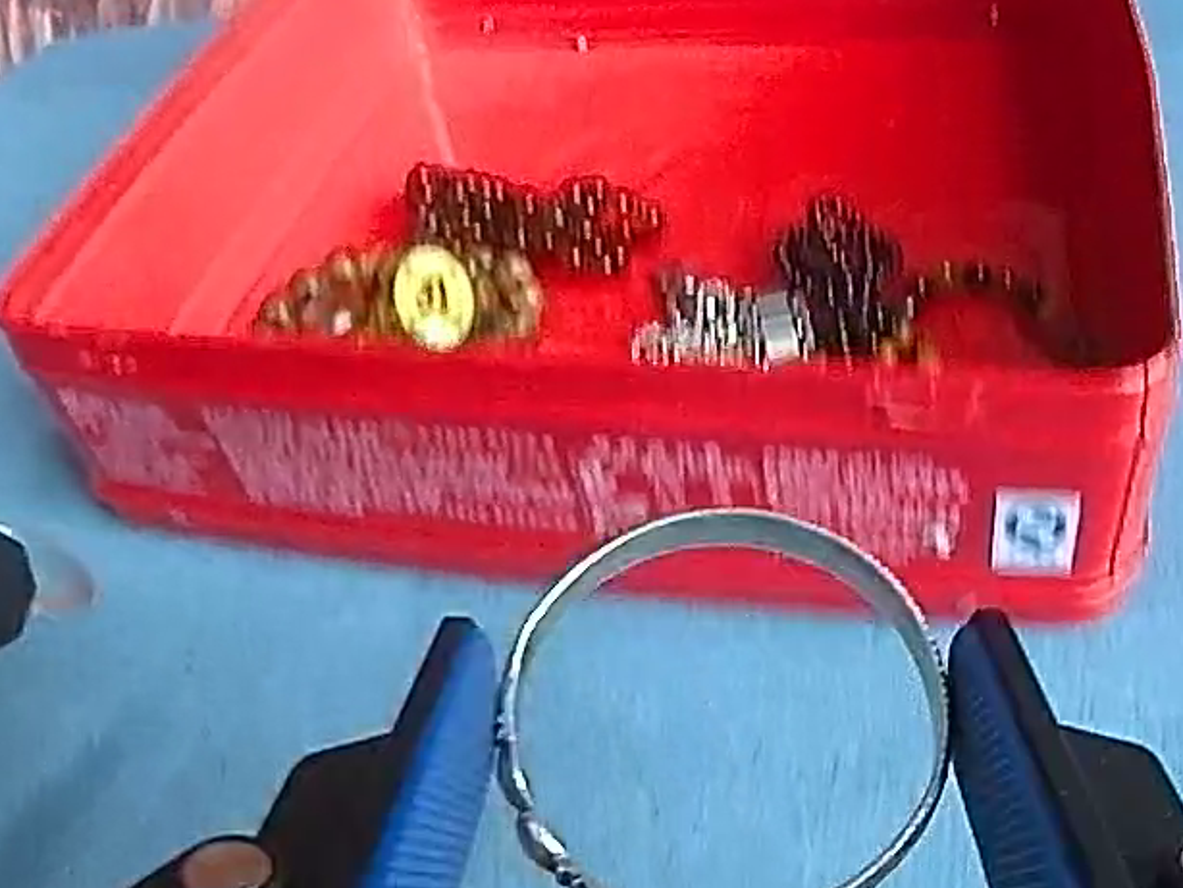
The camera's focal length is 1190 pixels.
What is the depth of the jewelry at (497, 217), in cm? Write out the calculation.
Actual span ≈ 6.9 cm
Opposite edges: (409, 212), (661, 229)
Apparent span = √((661 − 409)² + (229 − 212)²) = 253 px
Depth = focal length × actual span / apparent span = 1190 × 6.9 / 253 = 32.5 cm
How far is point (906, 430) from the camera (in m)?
0.186
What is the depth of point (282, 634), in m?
0.237
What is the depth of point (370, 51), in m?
0.379
